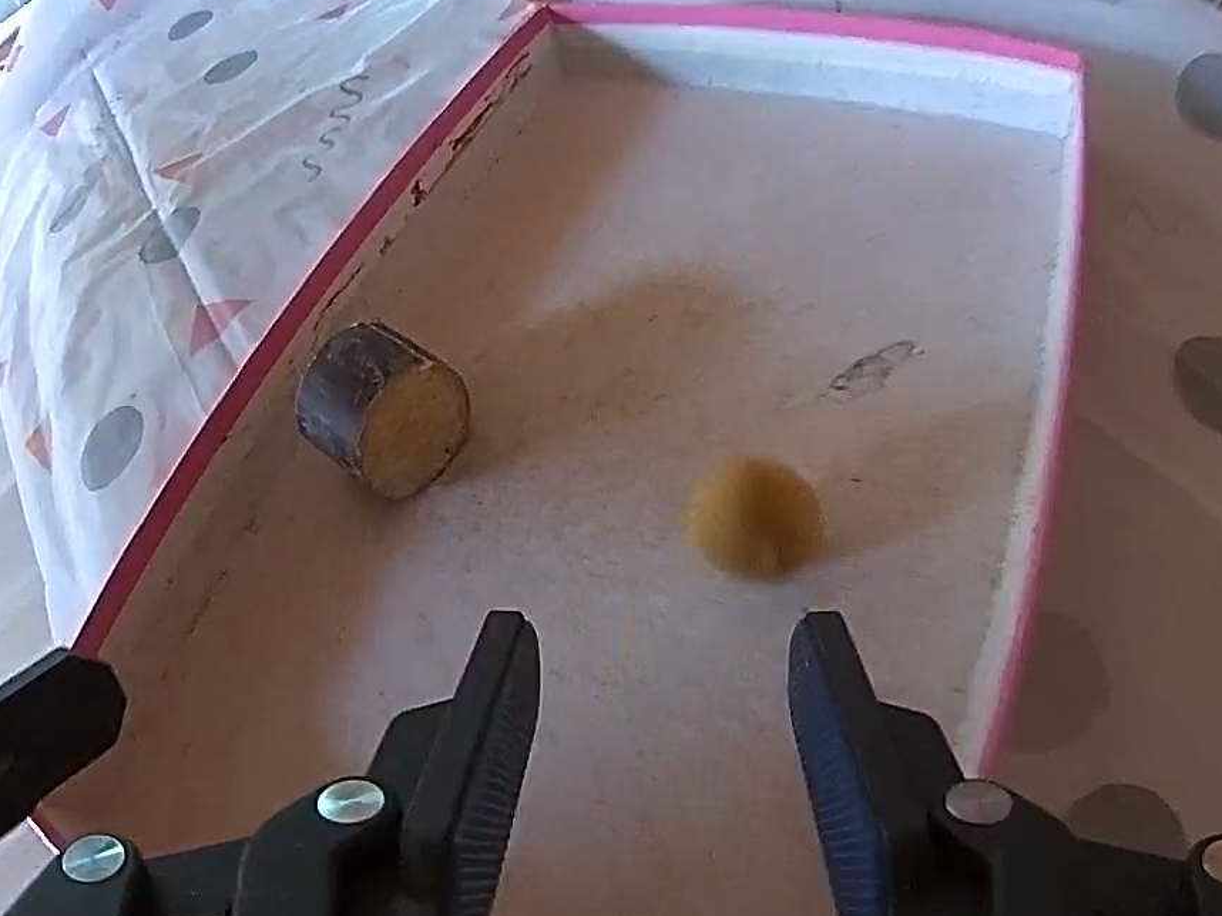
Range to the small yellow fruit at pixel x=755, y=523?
17.7 centimeters
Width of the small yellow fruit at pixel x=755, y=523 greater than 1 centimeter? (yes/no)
yes
